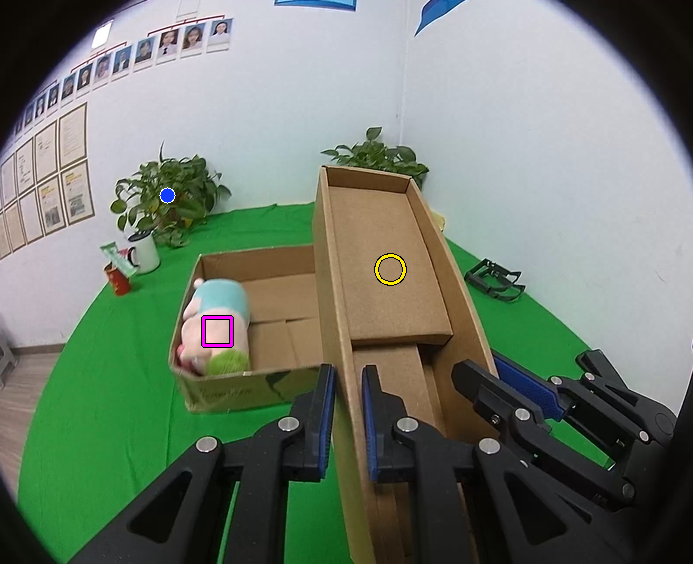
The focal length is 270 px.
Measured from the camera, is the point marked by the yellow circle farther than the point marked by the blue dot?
no
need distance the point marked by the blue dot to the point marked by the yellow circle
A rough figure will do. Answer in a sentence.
The Euclidean distance from the point marked by the blue dot to the point marked by the yellow circle measures 1028 mm.
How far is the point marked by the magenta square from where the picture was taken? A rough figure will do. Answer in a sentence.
The z-distance from the camera to the point marked by the magenta square is 289 mm.
